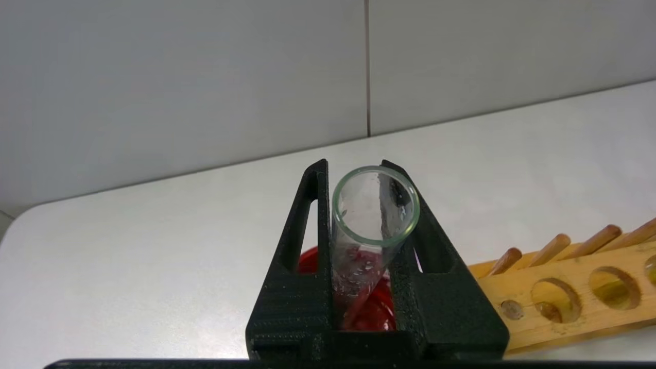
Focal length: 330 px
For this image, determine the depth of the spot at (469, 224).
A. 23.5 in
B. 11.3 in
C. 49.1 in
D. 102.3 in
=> B
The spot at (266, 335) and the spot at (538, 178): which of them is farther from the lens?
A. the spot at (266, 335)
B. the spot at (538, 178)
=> B
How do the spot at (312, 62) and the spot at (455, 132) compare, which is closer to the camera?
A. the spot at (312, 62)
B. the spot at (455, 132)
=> A
